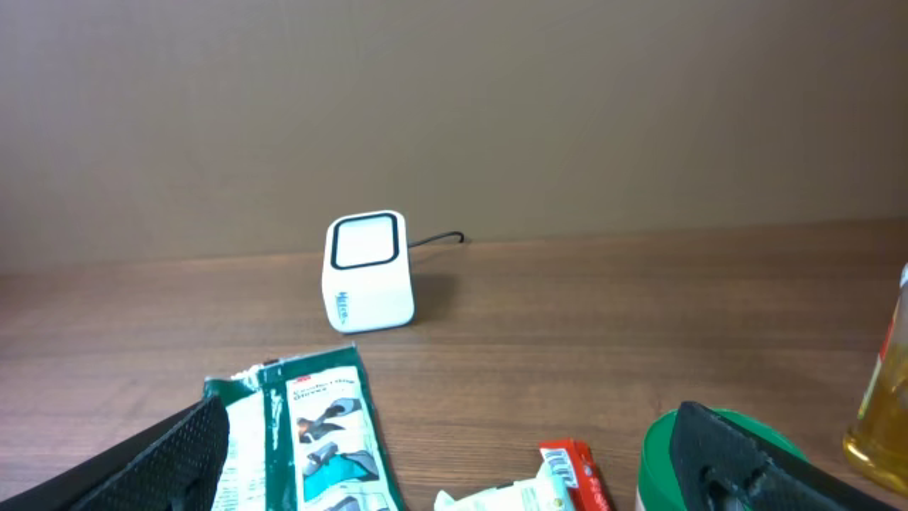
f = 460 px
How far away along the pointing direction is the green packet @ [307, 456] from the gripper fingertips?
Approximately 6.2 inches
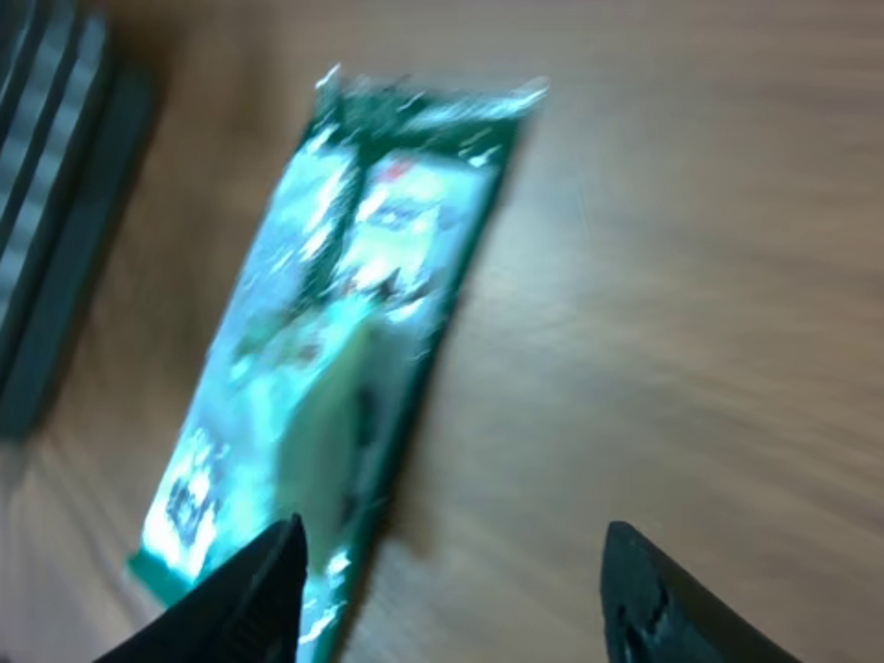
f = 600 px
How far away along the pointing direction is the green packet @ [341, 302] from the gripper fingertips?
Approximately 7.3 inches
